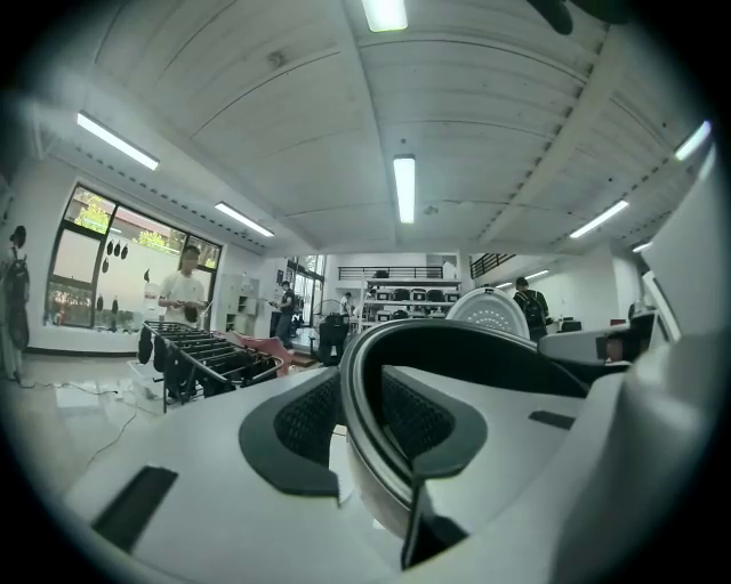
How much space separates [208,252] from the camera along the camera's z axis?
3.083 metres

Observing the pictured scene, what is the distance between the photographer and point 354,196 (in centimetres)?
233.6

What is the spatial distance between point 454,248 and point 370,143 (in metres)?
2.938

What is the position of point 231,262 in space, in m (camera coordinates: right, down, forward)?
(-3.140, -0.542, 3.502)

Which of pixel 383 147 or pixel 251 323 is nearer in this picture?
pixel 383 147

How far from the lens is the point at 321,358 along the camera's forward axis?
256.1 cm

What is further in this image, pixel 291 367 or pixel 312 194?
pixel 291 367

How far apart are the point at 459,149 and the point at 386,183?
2.997 ft

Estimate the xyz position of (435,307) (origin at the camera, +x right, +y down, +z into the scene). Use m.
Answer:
(1.351, 0.407, 3.047)

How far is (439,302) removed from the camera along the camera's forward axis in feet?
9.802

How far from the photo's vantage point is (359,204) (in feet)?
8.285

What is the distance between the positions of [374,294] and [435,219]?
6.104 feet

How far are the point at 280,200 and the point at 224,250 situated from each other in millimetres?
2226

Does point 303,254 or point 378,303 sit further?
point 303,254

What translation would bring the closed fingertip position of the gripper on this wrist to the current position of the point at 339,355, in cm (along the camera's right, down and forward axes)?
(-38.7, 108.4, 255.6)

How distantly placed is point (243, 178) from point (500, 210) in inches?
154.93

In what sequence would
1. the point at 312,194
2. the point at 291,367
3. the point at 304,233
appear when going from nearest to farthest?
the point at 312,194, the point at 291,367, the point at 304,233

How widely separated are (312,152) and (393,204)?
1.320 metres

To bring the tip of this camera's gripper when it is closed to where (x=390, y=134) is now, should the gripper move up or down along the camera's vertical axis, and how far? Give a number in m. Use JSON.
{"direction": "up", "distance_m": 1.526}

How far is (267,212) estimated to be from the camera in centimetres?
248.8

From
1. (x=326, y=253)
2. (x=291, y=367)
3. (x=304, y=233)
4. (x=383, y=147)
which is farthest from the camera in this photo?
(x=326, y=253)

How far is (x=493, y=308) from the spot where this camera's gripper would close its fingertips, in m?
0.357

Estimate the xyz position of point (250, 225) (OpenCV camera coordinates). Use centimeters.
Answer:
(-187.2, -100.8, 248.7)

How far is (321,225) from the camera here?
10.609 ft

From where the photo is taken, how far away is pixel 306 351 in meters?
3.574

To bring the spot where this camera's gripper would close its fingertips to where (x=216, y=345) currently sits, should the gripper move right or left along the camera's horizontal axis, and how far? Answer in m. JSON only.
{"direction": "left", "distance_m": 1.051}

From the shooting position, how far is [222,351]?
89.3cm
